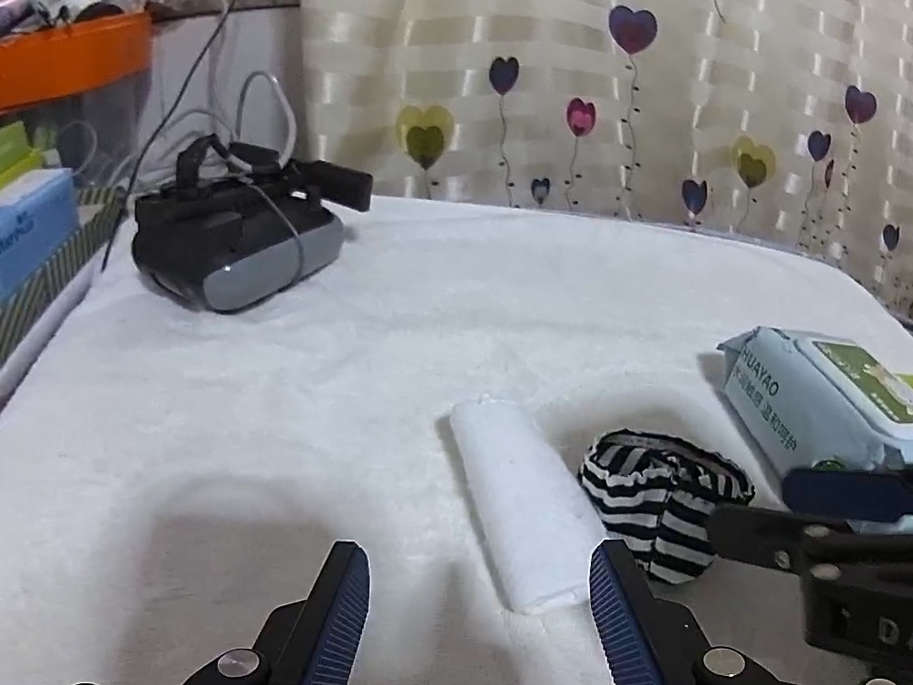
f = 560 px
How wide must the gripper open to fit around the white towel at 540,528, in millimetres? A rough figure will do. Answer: 43
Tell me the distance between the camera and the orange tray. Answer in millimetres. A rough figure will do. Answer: 427
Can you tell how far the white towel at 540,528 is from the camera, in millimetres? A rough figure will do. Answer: 211
